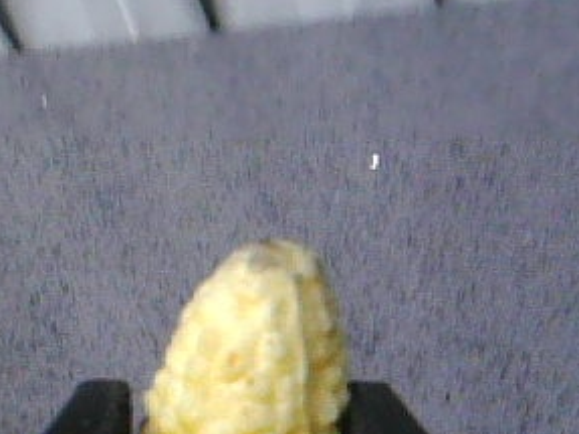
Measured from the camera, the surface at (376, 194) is 47.5 cm away.
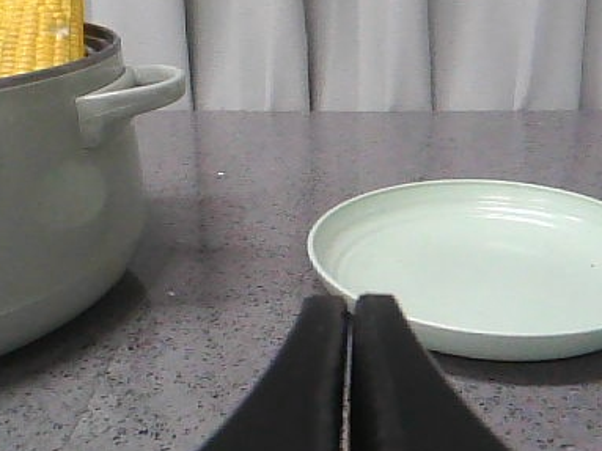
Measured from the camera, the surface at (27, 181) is 34.3 cm away.
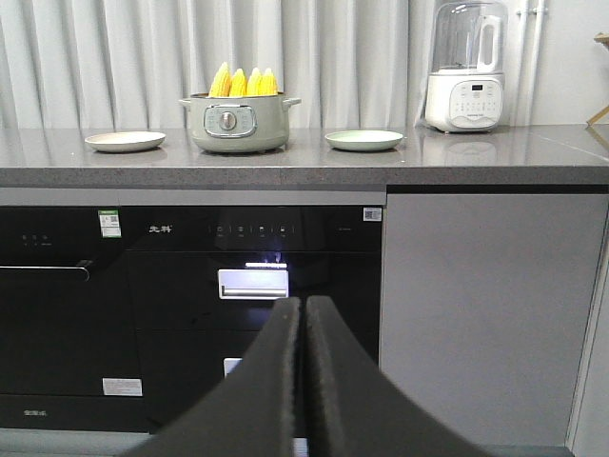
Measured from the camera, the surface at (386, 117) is 162.0 cm away.
